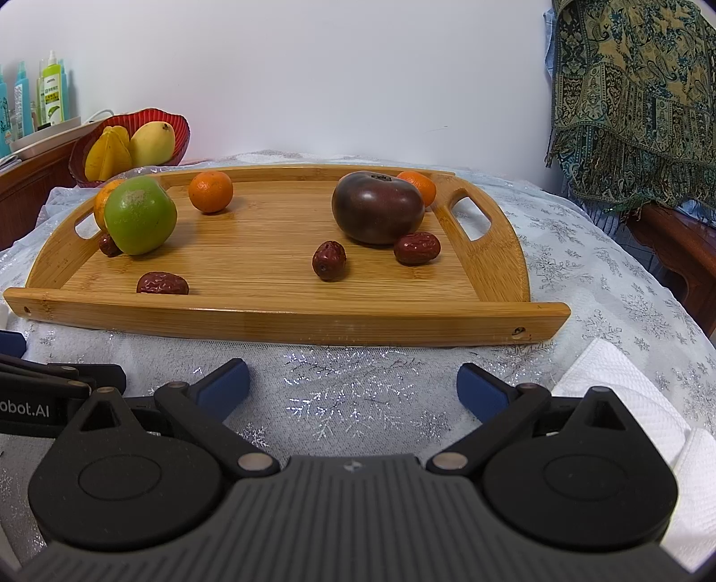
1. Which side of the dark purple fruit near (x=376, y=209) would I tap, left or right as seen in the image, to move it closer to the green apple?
Right.
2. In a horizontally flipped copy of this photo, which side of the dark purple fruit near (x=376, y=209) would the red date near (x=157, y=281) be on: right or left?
Right.
